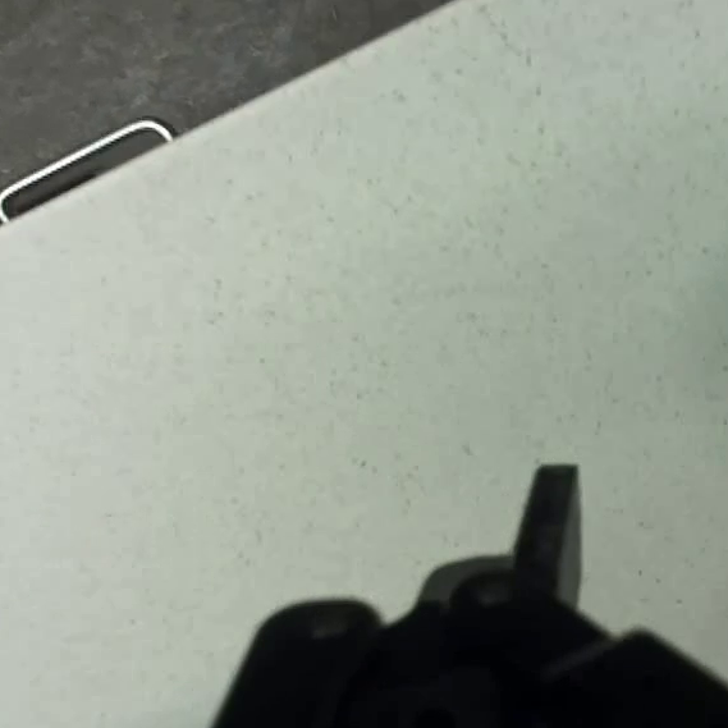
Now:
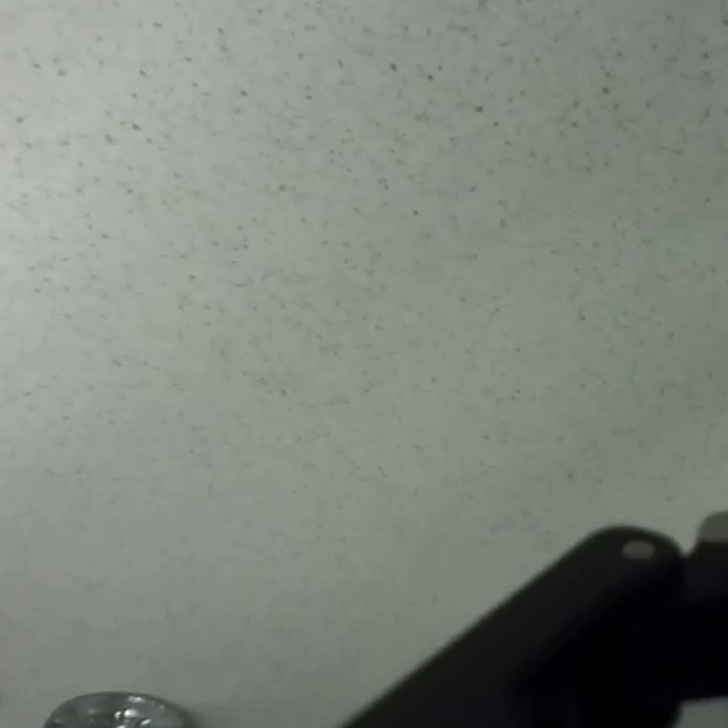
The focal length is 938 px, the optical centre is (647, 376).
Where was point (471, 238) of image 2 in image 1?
hidden
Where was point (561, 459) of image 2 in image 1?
out of view
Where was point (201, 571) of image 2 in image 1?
out of view
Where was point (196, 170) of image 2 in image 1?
hidden
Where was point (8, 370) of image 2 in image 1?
hidden
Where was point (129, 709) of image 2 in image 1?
out of view
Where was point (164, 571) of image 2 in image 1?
out of view
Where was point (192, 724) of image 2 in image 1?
out of view
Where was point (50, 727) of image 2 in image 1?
out of view
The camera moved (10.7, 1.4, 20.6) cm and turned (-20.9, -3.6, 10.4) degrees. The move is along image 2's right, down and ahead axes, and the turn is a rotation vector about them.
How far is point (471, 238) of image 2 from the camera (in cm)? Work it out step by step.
Match in image 1: hidden, so can't triangulate
Depth by eye ~ 34.0 cm
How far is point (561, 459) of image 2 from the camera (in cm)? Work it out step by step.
Match in image 1: out of view, so can't triangulate
Depth by eye ~ 43.4 cm
